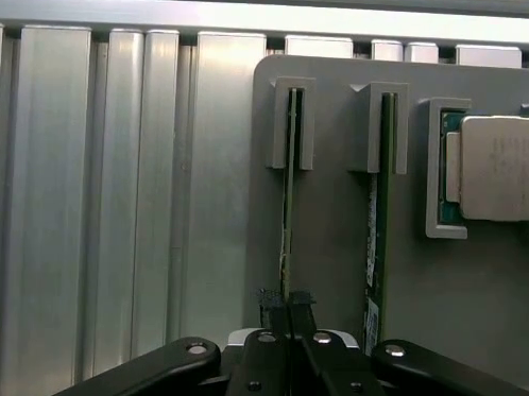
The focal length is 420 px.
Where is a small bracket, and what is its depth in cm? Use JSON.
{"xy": [370, 96], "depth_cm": 16.4}
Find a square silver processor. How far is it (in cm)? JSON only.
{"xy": [505, 170], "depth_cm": 17.1}
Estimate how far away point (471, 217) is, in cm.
17.0
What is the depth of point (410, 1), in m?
0.196
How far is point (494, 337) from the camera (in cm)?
18.2
